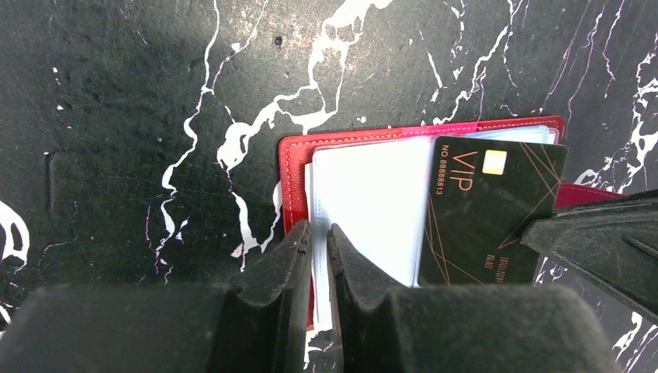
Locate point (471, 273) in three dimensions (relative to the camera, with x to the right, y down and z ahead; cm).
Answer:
(7.5, 4.2, 16.8)

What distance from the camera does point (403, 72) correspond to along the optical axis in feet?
0.492

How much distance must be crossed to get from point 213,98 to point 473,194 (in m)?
0.122

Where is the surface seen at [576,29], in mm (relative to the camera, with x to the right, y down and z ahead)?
(130, -83, 170)

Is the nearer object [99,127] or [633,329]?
[99,127]

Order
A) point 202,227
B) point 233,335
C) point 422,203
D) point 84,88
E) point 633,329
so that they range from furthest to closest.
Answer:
1. point 633,329
2. point 422,203
3. point 202,227
4. point 84,88
5. point 233,335

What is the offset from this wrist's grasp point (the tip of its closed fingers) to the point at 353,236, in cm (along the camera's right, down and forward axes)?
(1.7, 0.5, 1.5)

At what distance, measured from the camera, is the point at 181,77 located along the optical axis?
0.124 meters

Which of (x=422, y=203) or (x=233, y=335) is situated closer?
(x=233, y=335)

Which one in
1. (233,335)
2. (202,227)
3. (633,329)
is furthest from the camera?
(633,329)

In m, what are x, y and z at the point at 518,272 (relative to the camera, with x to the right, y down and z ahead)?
(0.095, 0.040, 0.161)

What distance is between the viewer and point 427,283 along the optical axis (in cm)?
17.8

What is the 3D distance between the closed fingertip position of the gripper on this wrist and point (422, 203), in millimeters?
57

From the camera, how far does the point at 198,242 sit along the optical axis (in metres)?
0.148

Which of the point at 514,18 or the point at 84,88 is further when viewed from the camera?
the point at 514,18

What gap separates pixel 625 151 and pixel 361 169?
0.188m

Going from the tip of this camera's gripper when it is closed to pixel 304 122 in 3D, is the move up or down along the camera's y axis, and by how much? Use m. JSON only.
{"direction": "up", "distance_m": 0.047}

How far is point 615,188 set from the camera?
22.3 cm

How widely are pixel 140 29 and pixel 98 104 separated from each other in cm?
3.0

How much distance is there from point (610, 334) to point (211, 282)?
0.342 meters

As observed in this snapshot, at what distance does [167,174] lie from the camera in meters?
0.134

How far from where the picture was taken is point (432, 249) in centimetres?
17.2

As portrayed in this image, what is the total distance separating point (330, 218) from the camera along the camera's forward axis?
158mm

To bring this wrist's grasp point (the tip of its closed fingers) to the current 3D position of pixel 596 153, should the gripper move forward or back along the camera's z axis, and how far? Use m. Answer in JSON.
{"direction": "forward", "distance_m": 0.057}

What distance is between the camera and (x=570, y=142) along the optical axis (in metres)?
0.196

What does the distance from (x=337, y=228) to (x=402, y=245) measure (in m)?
0.054

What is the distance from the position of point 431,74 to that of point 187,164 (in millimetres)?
115
